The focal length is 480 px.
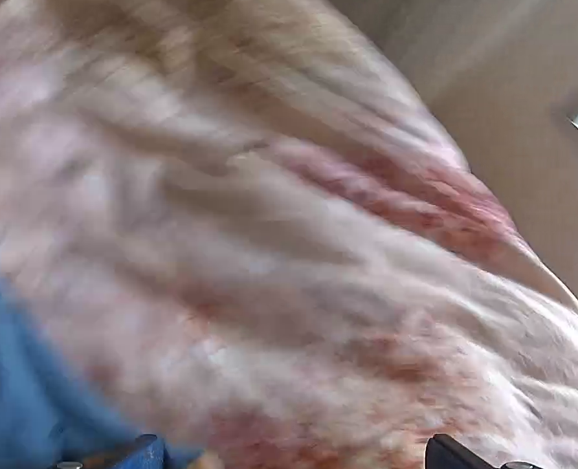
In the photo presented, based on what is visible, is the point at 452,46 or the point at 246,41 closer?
the point at 246,41

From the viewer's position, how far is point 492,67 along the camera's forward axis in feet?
4.828

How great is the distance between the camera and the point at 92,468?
9.1cm

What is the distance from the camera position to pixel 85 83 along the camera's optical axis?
0.273 metres

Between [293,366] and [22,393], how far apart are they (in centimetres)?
10.6

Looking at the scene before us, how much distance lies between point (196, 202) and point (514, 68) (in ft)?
4.986

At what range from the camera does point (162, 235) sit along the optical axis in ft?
0.707

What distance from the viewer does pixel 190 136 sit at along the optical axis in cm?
26.7

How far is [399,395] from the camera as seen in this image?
0.194 meters

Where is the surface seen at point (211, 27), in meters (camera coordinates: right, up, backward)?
(-0.061, 0.168, -0.360)

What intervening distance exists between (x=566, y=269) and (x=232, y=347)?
143.2 centimetres

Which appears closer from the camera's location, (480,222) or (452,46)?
(480,222)

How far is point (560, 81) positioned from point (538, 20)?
8.86 inches

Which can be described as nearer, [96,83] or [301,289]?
[301,289]

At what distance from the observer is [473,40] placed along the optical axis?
4.578 feet

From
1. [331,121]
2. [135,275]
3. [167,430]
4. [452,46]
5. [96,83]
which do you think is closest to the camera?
[167,430]

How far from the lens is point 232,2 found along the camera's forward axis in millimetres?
372

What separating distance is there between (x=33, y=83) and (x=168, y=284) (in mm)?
165

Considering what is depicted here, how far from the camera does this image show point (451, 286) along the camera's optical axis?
254 mm

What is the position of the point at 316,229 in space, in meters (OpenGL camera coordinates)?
(0.014, 0.002, -0.238)

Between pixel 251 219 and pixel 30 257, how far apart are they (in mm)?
104

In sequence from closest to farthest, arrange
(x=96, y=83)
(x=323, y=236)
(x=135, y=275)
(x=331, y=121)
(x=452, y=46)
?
(x=135, y=275), (x=323, y=236), (x=96, y=83), (x=331, y=121), (x=452, y=46)

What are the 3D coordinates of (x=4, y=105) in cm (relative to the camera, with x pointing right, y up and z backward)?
(-15.8, 8.0, -23.2)
